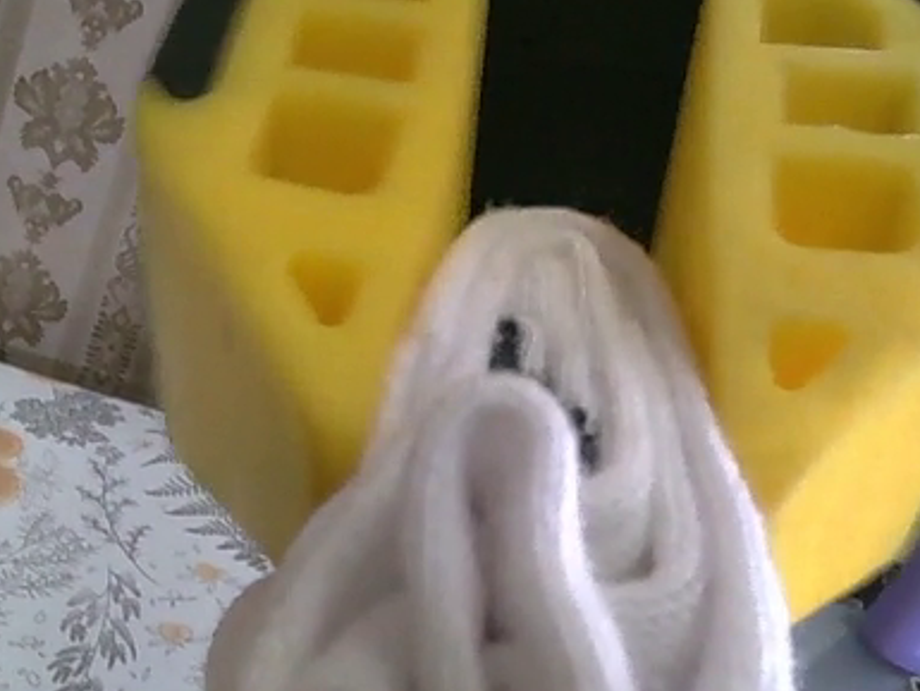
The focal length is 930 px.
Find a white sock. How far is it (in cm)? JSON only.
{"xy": [503, 687], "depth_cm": 4.7}
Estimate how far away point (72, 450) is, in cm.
56.1
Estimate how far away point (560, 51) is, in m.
0.110
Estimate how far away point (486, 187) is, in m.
0.118
